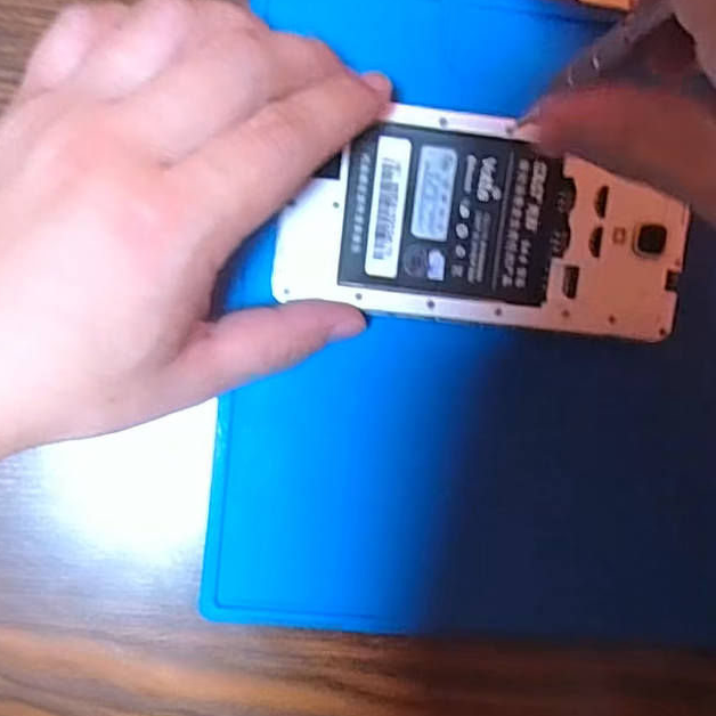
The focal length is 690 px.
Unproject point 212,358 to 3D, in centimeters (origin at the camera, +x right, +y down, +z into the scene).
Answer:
(-4.5, 0.0, 21.3)

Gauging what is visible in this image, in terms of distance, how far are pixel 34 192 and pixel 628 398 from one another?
217 millimetres

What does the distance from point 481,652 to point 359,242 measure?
0.17 m

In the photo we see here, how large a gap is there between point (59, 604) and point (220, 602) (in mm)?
58

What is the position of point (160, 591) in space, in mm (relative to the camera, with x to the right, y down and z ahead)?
(-72, 85, 250)

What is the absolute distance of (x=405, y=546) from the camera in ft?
0.85

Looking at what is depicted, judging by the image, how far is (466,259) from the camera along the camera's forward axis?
0.803ft

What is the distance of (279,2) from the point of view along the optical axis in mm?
238

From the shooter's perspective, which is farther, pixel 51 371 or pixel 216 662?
pixel 216 662

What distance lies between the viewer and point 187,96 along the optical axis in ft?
0.62

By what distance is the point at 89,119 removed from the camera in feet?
0.61

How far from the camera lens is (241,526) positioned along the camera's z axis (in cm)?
25.0

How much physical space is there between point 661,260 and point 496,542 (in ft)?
0.40

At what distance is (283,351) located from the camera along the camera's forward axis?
8.80 inches

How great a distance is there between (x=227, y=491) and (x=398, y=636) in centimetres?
8.6

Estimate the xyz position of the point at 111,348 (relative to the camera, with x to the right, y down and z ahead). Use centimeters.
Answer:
(-6.5, -0.2, 18.4)

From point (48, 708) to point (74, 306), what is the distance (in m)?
0.16

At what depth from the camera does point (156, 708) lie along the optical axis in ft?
0.83

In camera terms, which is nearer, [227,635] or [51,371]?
[51,371]

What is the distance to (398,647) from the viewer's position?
0.26 metres

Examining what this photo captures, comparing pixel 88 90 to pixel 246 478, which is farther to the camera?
pixel 246 478
